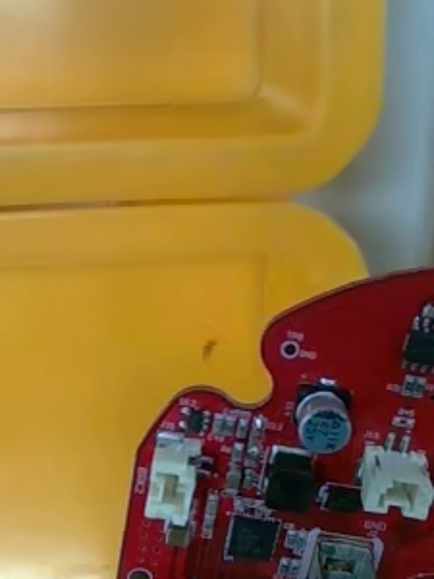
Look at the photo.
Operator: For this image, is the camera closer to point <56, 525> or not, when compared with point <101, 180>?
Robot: No
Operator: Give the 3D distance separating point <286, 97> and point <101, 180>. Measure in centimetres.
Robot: 6.1 cm
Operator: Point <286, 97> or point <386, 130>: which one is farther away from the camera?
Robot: Point <386, 130>
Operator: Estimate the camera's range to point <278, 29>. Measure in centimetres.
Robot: 23.0 cm
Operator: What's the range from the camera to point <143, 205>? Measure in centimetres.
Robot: 19.4 cm
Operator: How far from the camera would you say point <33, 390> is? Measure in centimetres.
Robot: 27.2 cm
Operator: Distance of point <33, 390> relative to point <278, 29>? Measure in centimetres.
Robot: 14.8 cm
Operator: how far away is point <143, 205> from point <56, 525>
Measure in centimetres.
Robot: 15.1 cm
